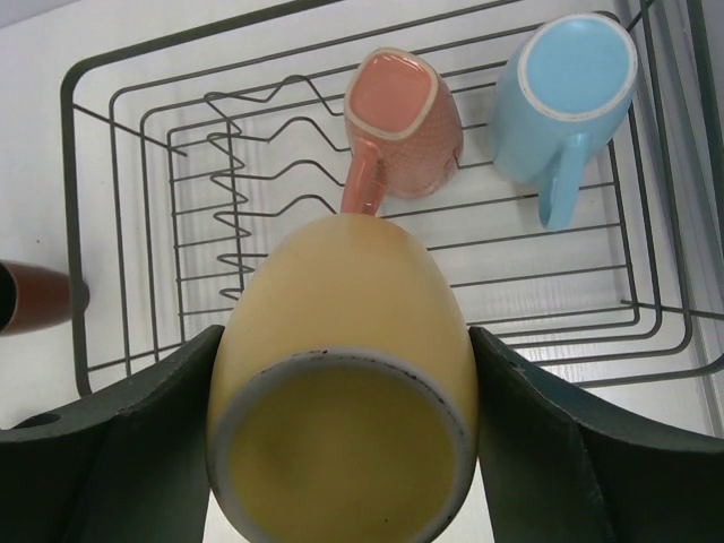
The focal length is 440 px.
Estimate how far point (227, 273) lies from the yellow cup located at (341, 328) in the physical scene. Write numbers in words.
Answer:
thirty-three centimetres
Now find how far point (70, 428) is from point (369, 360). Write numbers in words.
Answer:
five centimetres
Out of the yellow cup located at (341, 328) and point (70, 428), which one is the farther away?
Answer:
the yellow cup located at (341, 328)
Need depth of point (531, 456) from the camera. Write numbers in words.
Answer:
nine centimetres
